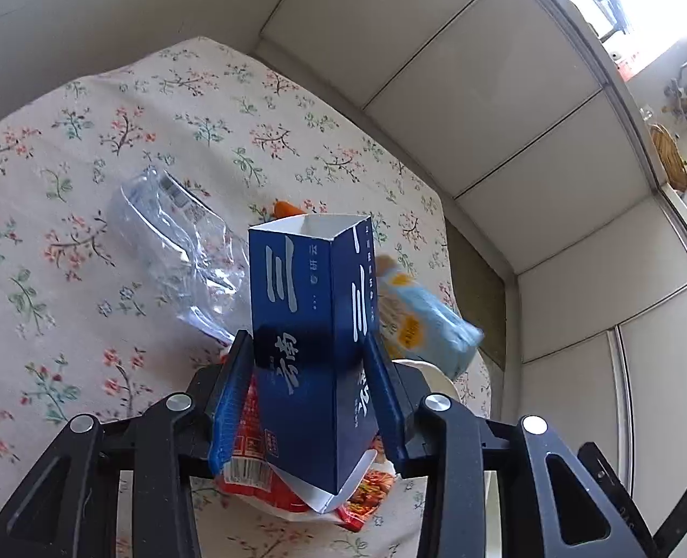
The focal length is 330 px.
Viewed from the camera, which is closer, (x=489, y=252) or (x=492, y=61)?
(x=492, y=61)

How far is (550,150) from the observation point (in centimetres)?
78.0

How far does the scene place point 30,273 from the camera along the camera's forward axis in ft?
0.460

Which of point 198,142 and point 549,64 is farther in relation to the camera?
point 549,64

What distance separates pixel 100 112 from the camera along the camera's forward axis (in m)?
0.208

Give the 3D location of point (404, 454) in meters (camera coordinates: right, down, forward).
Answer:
(0.014, 0.039, 0.066)

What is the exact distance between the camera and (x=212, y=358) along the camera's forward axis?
0.675 ft

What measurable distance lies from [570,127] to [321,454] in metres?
1.008

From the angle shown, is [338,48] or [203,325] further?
[338,48]

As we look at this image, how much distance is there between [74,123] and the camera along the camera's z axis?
188 mm

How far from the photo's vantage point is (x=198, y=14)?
46.2 centimetres

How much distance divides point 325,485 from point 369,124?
3.213 feet

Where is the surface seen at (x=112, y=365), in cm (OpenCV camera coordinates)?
(-13.7, 5.5, 16.0)

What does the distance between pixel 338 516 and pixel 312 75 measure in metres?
1.015

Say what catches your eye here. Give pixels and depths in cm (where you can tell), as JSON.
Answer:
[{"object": "smooth dark-blue cardboard box", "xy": [305, 338], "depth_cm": 10.1}, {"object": "matt floral cotton-like tablecloth", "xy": [13, 230]}]

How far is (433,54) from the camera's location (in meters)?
0.708

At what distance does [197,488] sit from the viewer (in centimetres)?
16.2

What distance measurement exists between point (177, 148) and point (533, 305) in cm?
109.8
